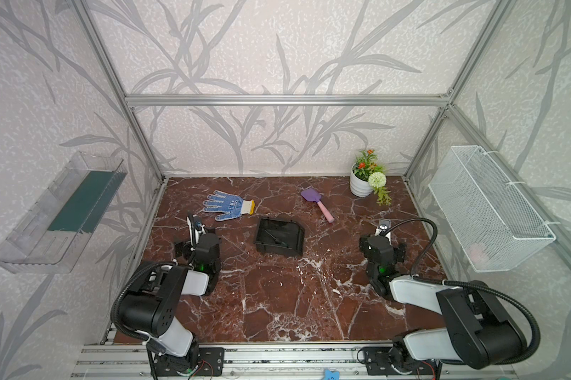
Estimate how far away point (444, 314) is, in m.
0.48
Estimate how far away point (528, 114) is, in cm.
69.9
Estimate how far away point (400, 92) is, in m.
0.97
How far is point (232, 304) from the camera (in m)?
0.86
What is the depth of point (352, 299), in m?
0.87
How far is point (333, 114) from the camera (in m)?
1.04
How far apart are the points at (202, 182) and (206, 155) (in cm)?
12.5
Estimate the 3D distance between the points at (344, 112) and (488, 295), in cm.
77.7
